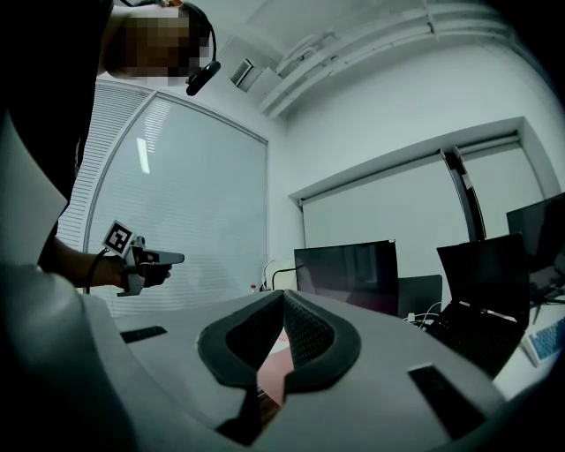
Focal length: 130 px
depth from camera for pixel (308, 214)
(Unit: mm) I'd say 1342 millimeters.
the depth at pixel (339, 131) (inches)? 40.1 inches or so.
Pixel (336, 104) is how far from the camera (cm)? 107.0 centimeters or so.
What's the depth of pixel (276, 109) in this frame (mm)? Estimated at 1318 millimeters.
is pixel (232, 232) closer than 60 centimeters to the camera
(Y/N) N
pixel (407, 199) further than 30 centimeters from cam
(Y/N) Y
